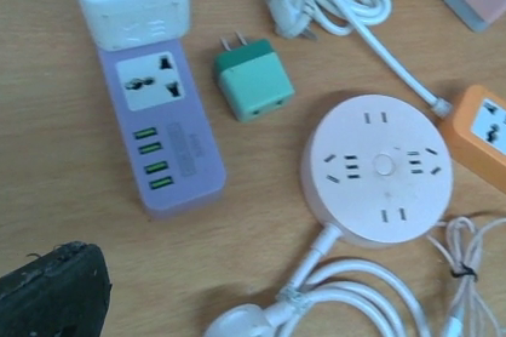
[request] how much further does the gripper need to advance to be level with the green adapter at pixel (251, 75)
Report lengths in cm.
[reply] roughly 21.9 centimeters
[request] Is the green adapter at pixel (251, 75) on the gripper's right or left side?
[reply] left
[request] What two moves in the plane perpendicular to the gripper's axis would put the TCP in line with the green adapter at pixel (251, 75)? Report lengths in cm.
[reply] left by 5.3 centimeters; down by 4.9 centimeters
